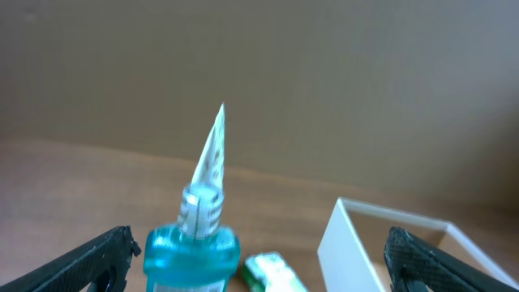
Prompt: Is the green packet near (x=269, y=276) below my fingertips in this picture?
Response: Yep.

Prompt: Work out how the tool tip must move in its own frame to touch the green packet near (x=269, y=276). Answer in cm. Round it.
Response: right by 1, down by 21, forward by 15

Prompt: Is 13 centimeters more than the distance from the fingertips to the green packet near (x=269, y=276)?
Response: Nope.

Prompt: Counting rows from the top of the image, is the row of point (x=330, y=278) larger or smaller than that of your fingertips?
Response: Larger.

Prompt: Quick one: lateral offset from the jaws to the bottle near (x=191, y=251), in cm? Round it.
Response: left by 5

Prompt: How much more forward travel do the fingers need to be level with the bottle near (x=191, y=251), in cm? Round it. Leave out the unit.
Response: 7

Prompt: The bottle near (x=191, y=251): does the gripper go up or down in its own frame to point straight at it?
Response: down

